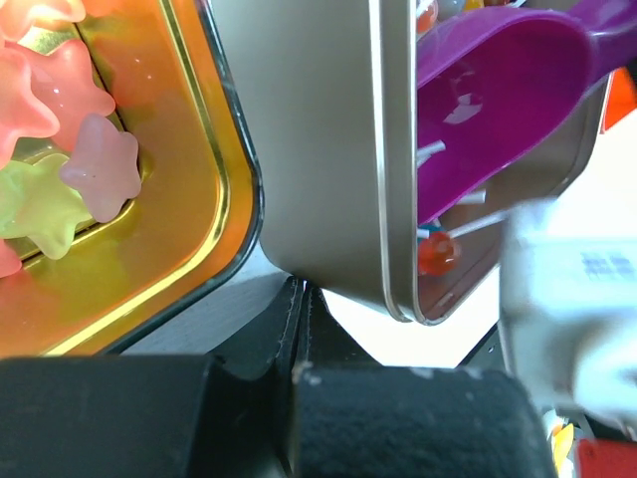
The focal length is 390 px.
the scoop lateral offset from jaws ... Right: 0.07 meters.
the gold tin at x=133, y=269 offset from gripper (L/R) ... Left: 0.03 meters.
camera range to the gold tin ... 0.08 meters.
